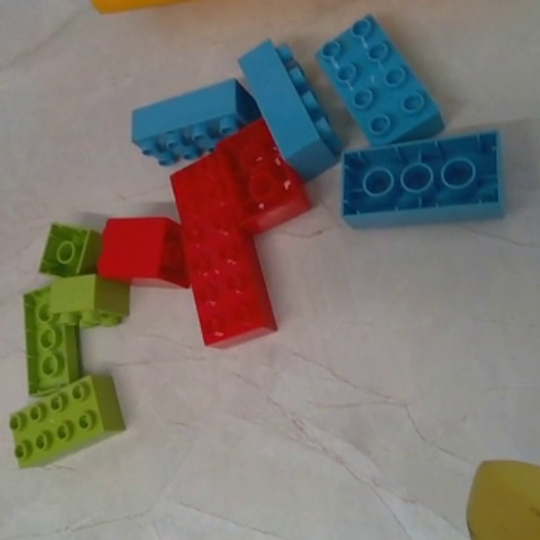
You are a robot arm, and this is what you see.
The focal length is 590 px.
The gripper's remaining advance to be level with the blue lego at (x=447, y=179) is 171 mm.
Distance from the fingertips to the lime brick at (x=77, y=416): 230 mm.
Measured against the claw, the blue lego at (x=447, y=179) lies right.
